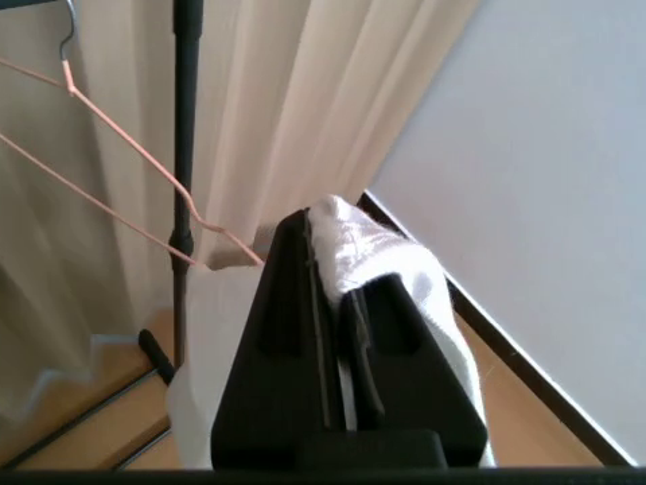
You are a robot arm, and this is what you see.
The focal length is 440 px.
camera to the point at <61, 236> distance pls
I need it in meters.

0.80 m

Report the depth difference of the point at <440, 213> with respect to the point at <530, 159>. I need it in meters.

0.30 m

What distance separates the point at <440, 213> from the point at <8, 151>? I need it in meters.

1.26 m

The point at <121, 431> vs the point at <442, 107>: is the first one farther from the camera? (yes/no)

No

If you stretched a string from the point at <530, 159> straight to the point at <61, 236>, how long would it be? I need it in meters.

1.16 m

